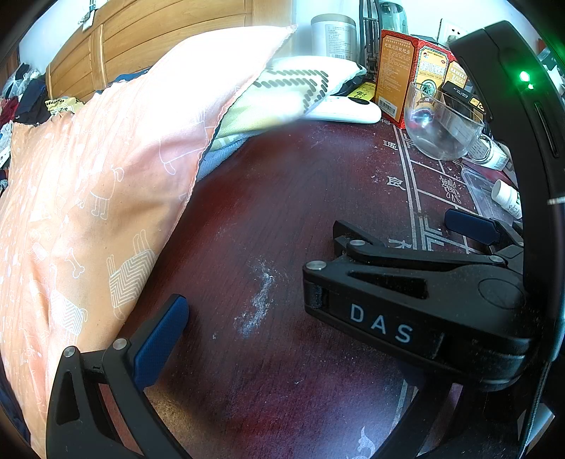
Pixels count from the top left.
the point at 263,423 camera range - 7.6 cm.
